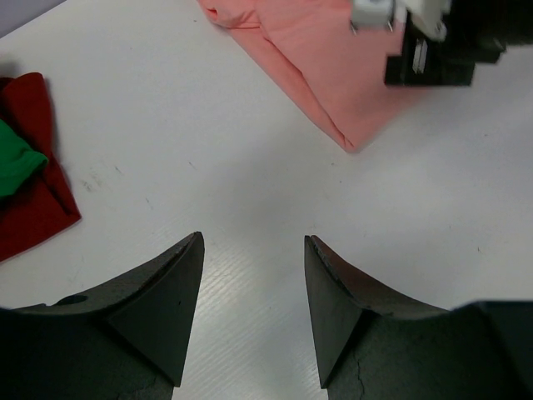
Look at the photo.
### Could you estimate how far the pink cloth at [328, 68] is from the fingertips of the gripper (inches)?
12.0

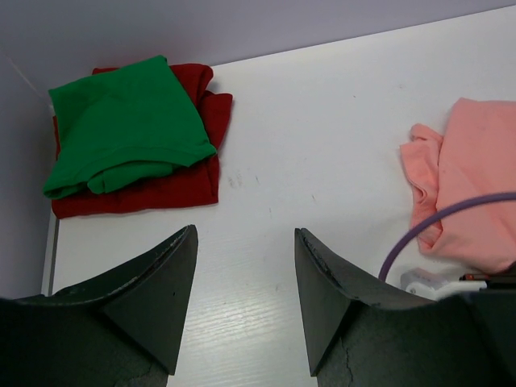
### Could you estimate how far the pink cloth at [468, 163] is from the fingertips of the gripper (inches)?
16.4

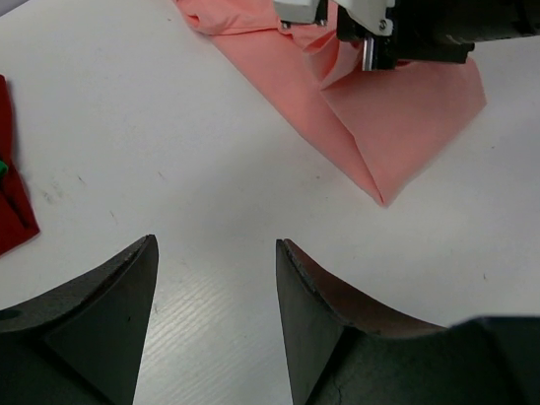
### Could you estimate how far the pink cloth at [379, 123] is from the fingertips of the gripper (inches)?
11.2

